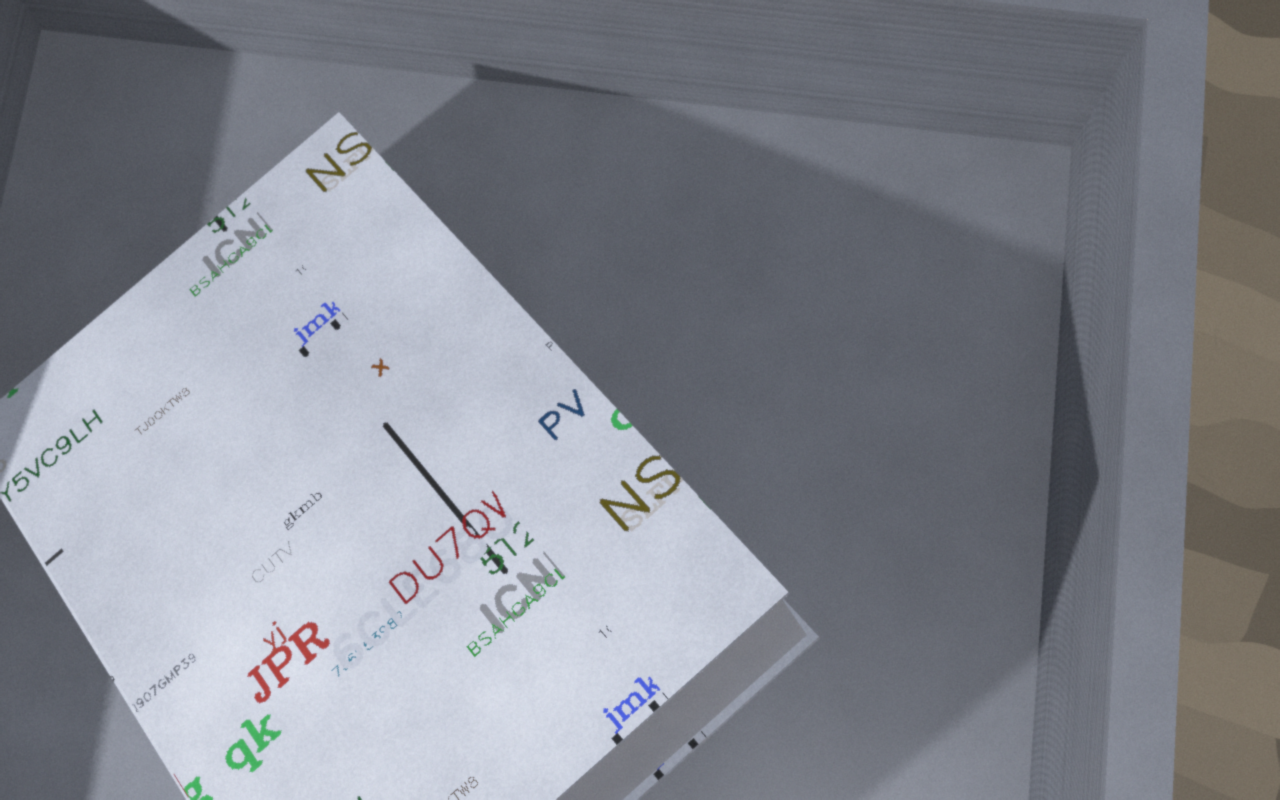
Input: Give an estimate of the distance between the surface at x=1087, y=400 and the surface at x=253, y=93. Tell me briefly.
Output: Just about 0.228 meters.
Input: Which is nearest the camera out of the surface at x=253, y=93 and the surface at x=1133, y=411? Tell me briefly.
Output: The surface at x=1133, y=411 is the nearer one.
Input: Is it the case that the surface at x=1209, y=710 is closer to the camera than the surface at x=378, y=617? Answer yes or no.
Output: no
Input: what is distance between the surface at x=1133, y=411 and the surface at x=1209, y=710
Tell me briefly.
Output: I get 0.100 meters.
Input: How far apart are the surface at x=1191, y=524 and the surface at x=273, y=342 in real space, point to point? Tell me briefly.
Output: Roughly 0.228 meters in a straight line.
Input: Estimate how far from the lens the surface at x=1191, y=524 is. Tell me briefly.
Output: Somewhere near 0.440 meters.
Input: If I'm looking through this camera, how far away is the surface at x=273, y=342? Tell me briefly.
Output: The surface at x=273, y=342 sits about 0.400 meters away.
